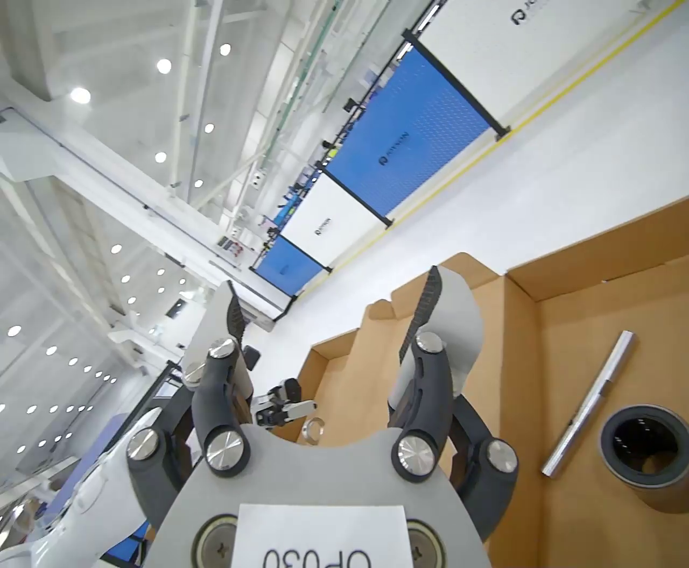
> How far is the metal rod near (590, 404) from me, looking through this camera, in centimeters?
Approximately 20.7 cm
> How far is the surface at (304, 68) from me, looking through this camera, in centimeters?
Approximately 410.4 cm
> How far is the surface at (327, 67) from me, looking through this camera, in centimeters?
Approximately 400.7 cm
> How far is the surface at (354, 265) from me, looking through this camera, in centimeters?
Approximately 345.4 cm
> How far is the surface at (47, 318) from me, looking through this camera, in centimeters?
Approximately 415.6 cm
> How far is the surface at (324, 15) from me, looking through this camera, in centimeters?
Approximately 360.6 cm
